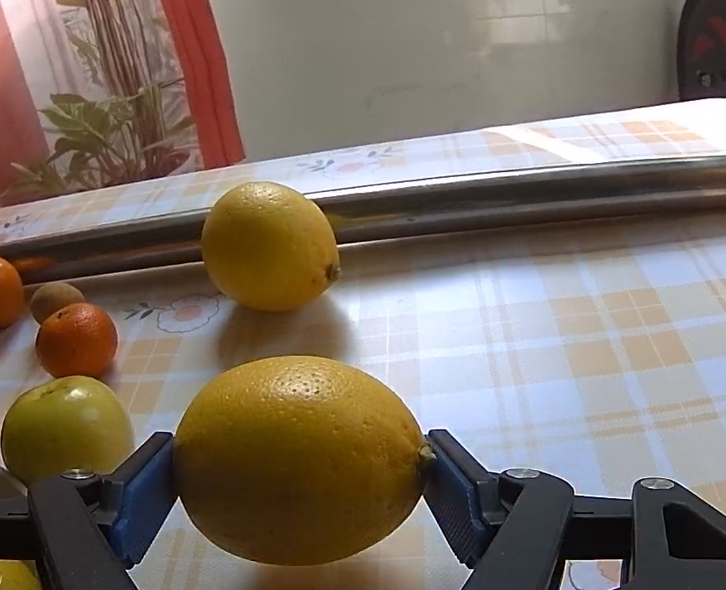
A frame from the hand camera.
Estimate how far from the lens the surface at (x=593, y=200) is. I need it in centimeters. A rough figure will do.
About 29 cm.
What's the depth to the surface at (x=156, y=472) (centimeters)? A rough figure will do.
About 11 cm.
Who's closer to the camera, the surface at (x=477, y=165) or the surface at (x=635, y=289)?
The surface at (x=635, y=289).
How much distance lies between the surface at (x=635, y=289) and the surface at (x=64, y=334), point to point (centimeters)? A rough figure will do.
About 25 cm.
